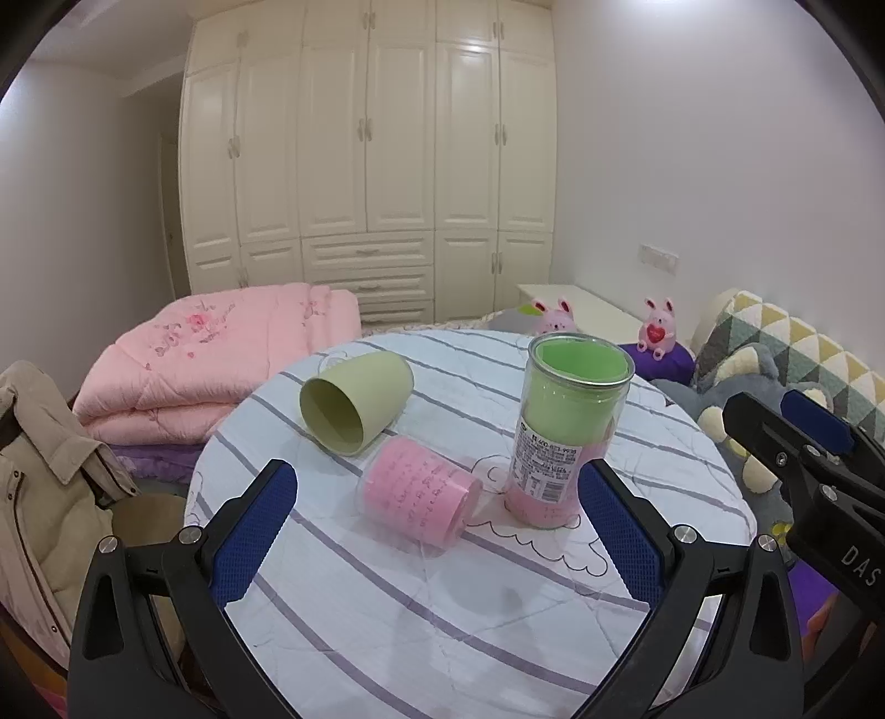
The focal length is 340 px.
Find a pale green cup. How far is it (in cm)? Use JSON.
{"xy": [354, 404], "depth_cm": 26.8}
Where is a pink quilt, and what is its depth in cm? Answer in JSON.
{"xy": [222, 354], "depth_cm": 80.7}
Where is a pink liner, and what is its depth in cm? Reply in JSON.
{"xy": [418, 501], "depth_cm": 19.7}
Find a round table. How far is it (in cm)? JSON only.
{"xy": [421, 609], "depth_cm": 16.9}
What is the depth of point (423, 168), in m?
1.718
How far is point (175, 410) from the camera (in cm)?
70.1
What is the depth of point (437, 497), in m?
0.196
